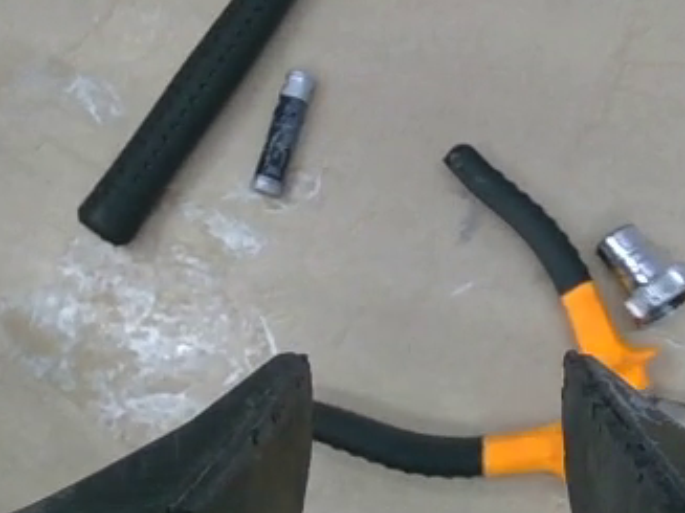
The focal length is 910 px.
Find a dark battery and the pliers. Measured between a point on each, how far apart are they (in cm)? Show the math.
Dark battery: at (300, 84), depth ≈ 30.2 cm
Pliers: at (522, 451), depth ≈ 26.6 cm
Gap in the image plane ≈ 13.3 cm
Depth gap = 30.2 - 26.6 = 3.6 cm
Total distance = sqrt(gap in the image plane^2 + depth gap^2) = sqrt(13.3^2 + 3.6^2) = 13.8 cm
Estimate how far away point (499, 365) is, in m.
0.29
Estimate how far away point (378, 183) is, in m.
0.30
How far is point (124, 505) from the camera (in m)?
0.08
